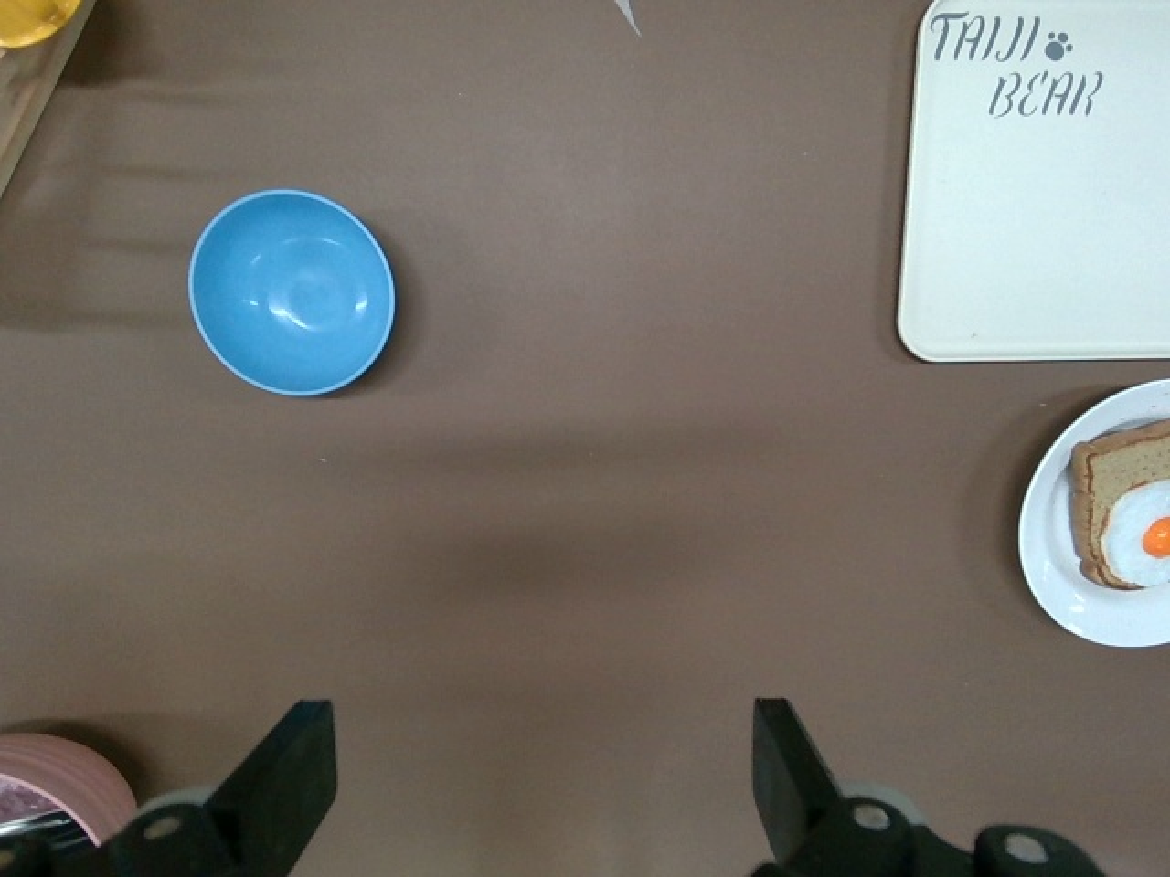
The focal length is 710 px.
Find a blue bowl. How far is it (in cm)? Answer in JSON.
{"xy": [289, 282], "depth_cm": 50.3}
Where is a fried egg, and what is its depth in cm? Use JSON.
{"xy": [1136, 543], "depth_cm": 55.5}
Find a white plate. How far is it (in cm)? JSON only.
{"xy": [1099, 612], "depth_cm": 58.1}
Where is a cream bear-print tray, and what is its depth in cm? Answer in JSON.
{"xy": [1037, 183], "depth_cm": 52.2}
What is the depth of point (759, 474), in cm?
56.2
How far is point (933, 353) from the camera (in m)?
0.546
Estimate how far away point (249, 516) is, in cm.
55.0
